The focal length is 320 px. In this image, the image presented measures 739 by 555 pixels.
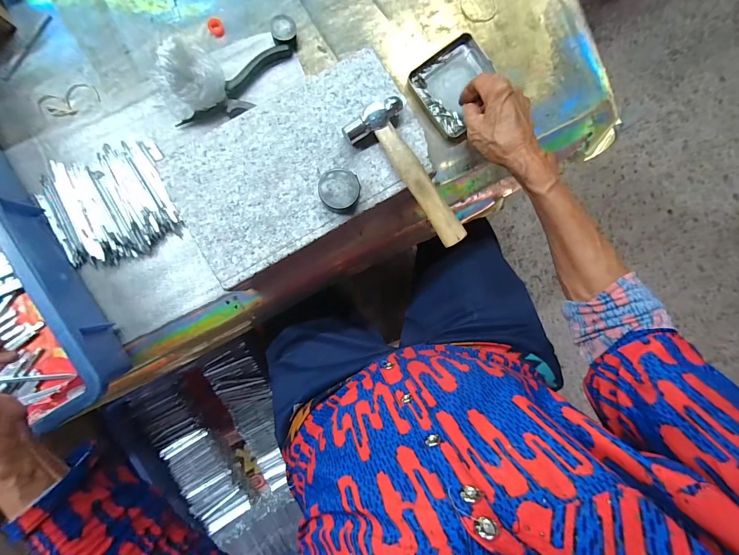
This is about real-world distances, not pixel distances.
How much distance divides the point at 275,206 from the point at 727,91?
62.79 inches

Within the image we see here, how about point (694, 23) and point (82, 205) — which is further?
point (694, 23)

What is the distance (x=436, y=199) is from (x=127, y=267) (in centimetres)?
35.8

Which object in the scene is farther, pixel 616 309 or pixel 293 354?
pixel 293 354

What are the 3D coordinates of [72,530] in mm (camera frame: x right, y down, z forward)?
(-231, 197, 247)

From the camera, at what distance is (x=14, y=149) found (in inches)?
14.69

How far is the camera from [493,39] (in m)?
0.408

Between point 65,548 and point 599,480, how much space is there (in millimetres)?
375

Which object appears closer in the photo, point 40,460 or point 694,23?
point 40,460

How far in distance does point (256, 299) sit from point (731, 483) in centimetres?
40.9

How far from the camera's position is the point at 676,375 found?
226 mm

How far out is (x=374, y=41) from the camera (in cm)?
39.8

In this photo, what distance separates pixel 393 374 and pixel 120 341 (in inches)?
12.62

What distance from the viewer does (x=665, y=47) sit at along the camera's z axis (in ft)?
3.434

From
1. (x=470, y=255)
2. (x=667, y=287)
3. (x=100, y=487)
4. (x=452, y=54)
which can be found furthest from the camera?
(x=667, y=287)

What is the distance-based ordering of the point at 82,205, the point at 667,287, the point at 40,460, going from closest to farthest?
the point at 40,460 → the point at 82,205 → the point at 667,287

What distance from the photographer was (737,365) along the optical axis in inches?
38.70

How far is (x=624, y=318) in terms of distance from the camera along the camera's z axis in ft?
0.919

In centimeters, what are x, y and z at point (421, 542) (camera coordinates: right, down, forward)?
(2.9, 14.5, 17.5)

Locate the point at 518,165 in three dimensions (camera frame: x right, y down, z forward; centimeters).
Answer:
(14.7, -11.1, 31.5)

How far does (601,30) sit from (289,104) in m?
1.308

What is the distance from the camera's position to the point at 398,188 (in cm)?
31.6

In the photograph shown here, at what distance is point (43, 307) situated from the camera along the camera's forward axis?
11.50 inches
